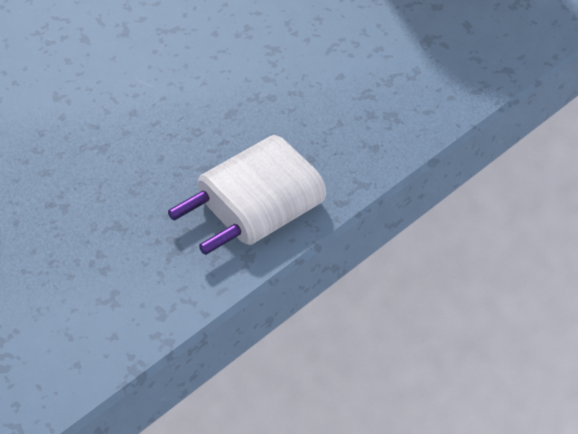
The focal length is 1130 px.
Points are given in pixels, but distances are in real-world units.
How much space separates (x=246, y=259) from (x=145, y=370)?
0.054 meters

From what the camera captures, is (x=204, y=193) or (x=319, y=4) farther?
(x=319, y=4)

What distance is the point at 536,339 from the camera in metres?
1.171

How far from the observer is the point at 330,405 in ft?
3.690

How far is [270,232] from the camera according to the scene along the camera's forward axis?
0.388 meters

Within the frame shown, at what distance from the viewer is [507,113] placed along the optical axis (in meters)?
0.435

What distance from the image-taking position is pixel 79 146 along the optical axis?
42.2cm

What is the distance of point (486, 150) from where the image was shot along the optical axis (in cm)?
44.1

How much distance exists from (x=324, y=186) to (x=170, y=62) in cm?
9.7

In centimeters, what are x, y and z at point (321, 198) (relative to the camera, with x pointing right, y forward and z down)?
(1.1, 39.3, -0.6)

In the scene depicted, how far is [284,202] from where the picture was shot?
38.5cm

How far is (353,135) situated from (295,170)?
0.136 ft

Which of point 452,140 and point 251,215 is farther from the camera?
point 452,140

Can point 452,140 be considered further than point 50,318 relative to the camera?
Yes

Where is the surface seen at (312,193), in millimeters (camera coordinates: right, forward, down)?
(8, 390, -8)

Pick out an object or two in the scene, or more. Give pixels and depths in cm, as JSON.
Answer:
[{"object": "charger", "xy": [256, 193], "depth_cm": 38.5}]

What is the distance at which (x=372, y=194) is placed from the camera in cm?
40.5

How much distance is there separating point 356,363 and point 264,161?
0.784m
